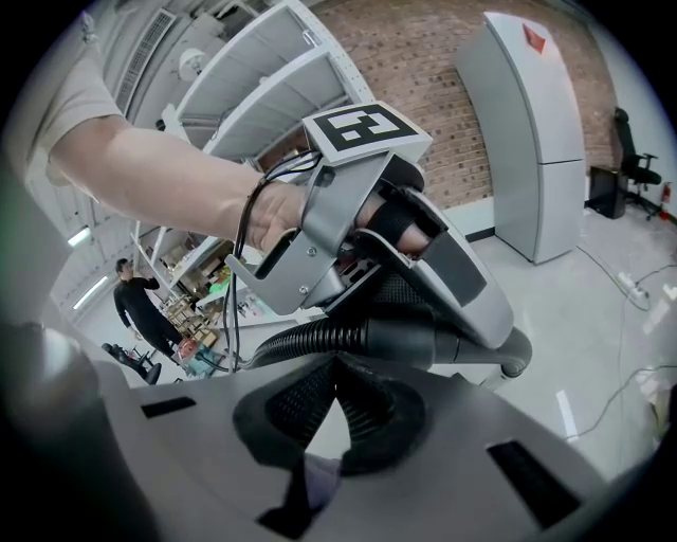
> How far from the camera would you say the spot at (474,202) is?
102.5 cm
> Which of these is closer to the viewer: the spot at (380,230) or the spot at (430,186)?
The spot at (380,230)
> what's the real distance the spot at (385,183) to the spot at (430,186)
138.2 cm
> Which one is more distant from the lens: the spot at (385,183) or the spot at (259,206)?
The spot at (259,206)
> If I'm looking through this camera, how far away is the spot at (399,132)?
8.7 cm
> What's the distance from my viewpoint to the spot at (480,313)?
7.3 cm
> Please compute the straight-line distance between the spot at (474,202) and the spot at (480,313).
157.8 cm
